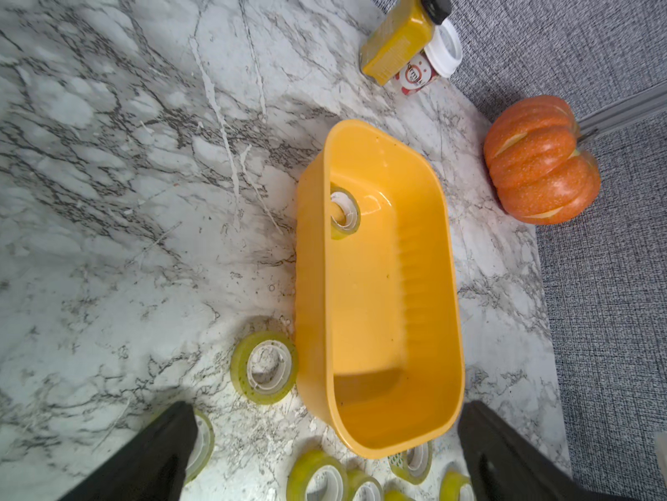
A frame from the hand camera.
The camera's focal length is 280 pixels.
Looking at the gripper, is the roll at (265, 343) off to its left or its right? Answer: left
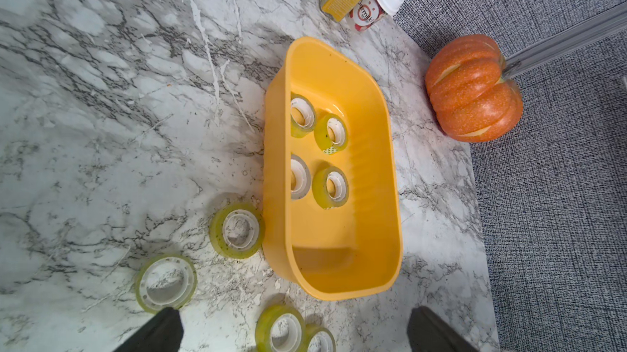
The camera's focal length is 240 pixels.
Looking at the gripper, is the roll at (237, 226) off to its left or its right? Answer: left
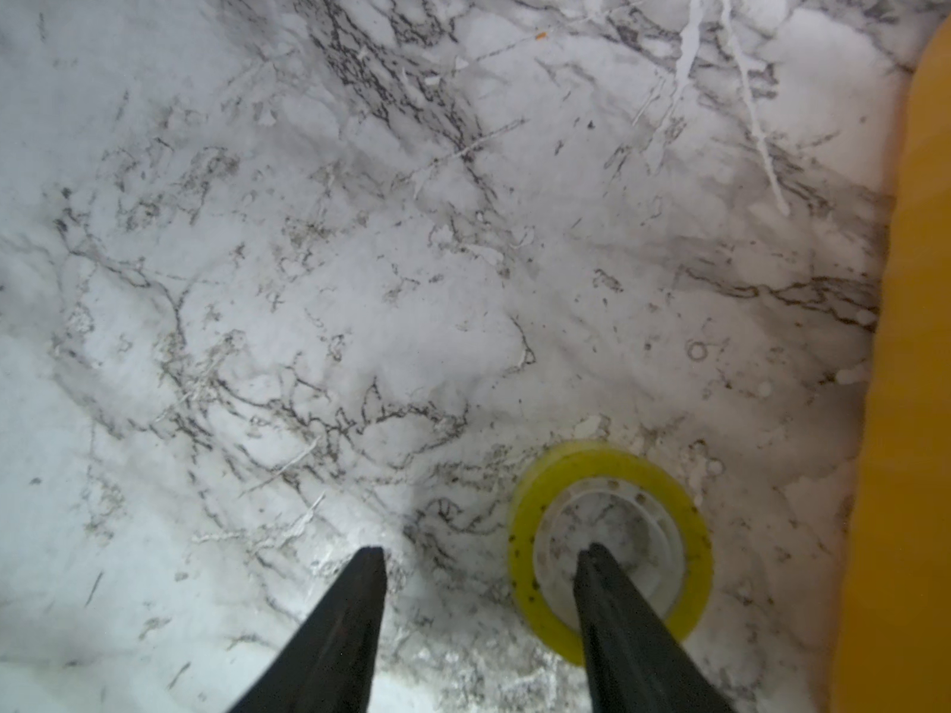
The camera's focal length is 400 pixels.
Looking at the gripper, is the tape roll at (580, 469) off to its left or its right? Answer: right
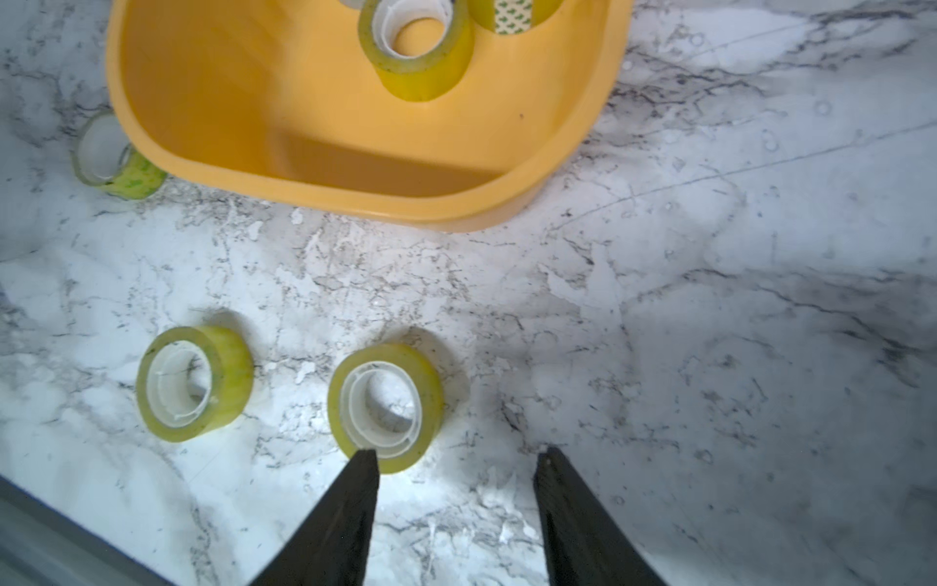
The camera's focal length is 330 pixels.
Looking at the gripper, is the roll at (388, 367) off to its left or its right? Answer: left
